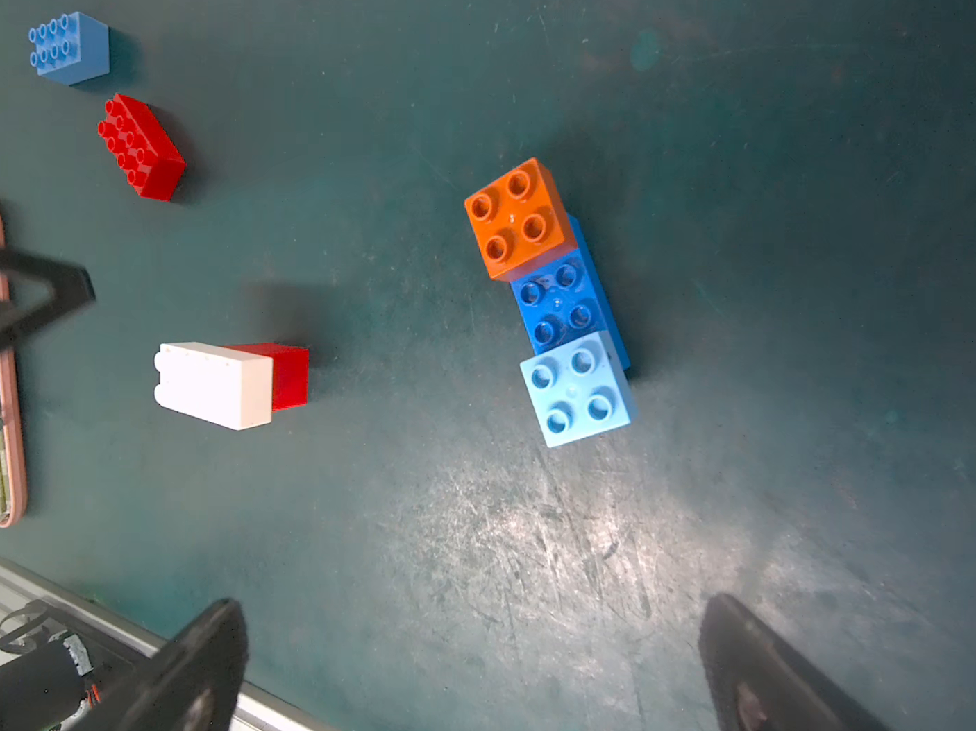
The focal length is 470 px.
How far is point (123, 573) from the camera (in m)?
0.393
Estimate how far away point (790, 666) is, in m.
0.070
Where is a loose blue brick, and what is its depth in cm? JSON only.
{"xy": [68, 48], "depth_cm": 34.4}
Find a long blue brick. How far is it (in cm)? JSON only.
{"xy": [561, 303], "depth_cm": 18.9}
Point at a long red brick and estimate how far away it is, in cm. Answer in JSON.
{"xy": [141, 150], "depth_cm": 31.1}
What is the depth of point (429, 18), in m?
0.231
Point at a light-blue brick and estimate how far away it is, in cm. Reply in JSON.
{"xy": [575, 390], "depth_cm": 16.9}
